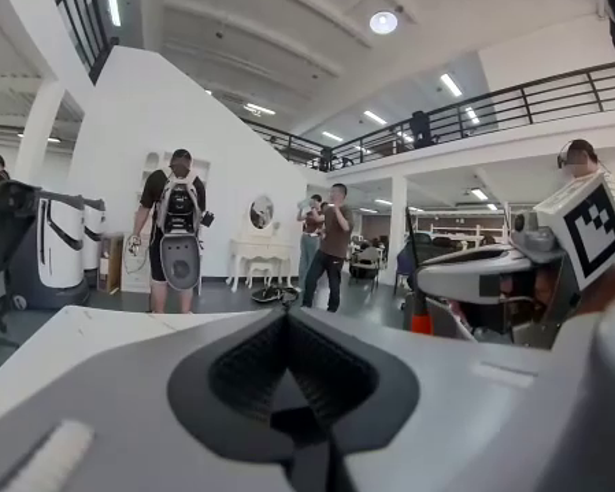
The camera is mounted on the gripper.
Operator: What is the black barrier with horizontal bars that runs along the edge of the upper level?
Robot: A railing
Operator: Where along the depth axis is pixel (118, 285), counting from the camera, in meters? No need to be exact.
Robot: ~2.1 meters.
Operator: Find the distance between the spot near (419, 322) and the camera. Answer in meters. No need to be exact.
Robot: ~0.2 meters.
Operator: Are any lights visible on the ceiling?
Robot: Yes, several lights are visible on the ceiling.
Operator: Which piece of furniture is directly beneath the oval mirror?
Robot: A white dressing table
